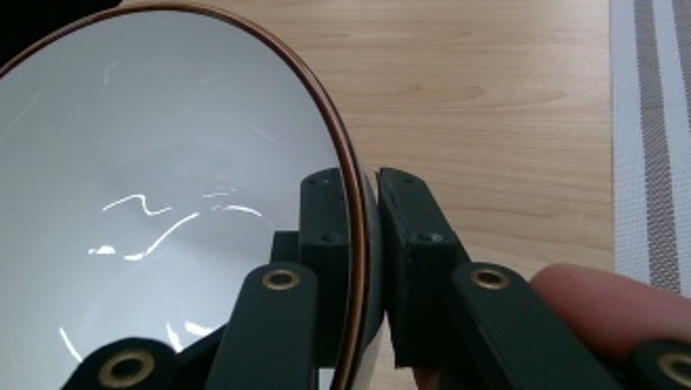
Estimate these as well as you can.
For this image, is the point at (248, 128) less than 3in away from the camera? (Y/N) N
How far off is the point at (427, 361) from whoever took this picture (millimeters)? About 81mm
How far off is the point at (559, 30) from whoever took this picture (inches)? About 13.0in
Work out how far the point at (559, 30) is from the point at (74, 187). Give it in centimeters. About 32.5cm
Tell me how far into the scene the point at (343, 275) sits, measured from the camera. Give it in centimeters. About 7.8cm
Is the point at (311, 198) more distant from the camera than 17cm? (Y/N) N
